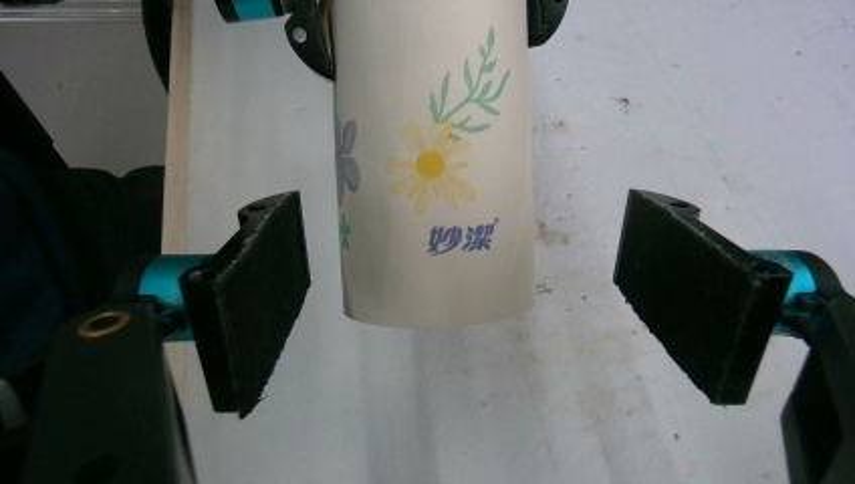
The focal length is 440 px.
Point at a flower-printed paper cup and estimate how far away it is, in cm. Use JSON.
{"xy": [432, 55], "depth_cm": 8.8}
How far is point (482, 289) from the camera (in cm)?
8.5
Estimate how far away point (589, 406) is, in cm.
18.8
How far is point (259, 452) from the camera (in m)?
0.170
